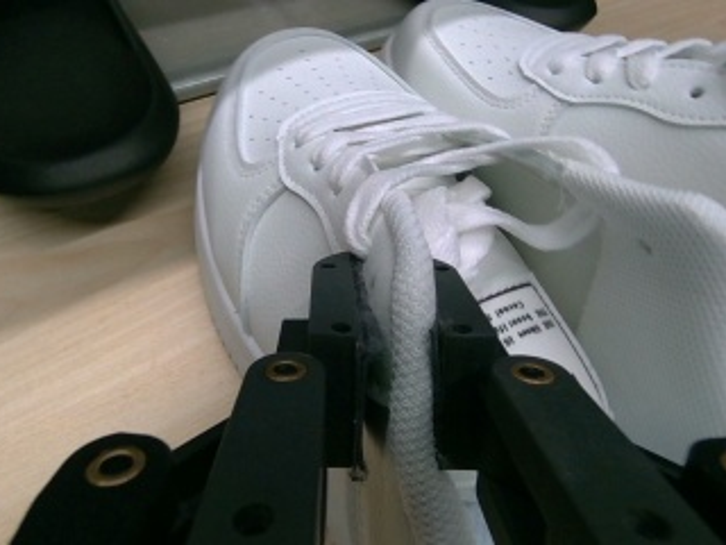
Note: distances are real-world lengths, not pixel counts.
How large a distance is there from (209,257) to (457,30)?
0.149m

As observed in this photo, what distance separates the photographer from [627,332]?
4.42 inches

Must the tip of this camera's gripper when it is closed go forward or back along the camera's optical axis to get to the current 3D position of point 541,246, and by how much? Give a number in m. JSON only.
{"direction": "forward", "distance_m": 0.022}

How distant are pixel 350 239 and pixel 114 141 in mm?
121

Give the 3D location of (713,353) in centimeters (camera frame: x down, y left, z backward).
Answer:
(1.5, -6.3, -9.1)

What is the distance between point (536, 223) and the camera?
145 millimetres

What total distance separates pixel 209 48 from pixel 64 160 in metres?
0.142

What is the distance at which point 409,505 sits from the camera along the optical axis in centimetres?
8.2

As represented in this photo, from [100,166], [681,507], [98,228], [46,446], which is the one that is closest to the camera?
[681,507]

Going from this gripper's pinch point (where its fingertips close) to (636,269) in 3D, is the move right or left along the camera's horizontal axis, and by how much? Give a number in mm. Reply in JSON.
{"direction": "right", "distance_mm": 51}

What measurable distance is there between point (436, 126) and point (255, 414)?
0.120 m

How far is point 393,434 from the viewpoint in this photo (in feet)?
0.272

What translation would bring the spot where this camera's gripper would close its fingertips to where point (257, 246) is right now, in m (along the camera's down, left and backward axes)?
(-0.015, 0.036, -0.035)

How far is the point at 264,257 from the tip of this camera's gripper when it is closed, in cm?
4.8

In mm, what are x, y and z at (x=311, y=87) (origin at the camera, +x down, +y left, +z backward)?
(-68, 19, -181)

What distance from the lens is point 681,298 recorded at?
9.3cm

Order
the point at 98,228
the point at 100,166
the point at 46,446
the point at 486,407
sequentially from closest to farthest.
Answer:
1. the point at 486,407
2. the point at 46,446
3. the point at 100,166
4. the point at 98,228

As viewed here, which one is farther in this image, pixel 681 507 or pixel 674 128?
pixel 674 128

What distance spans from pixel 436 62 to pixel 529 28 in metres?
0.052

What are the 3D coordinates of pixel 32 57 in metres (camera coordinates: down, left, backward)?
(-0.092, 0.142, -0.203)

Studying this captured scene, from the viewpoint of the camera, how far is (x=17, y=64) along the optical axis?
0.652 feet

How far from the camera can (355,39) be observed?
303 mm

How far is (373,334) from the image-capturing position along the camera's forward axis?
3.65 inches

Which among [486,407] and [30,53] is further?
[30,53]

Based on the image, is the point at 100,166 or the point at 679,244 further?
the point at 100,166

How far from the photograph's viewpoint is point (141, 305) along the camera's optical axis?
185mm

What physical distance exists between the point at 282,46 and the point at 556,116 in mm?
108
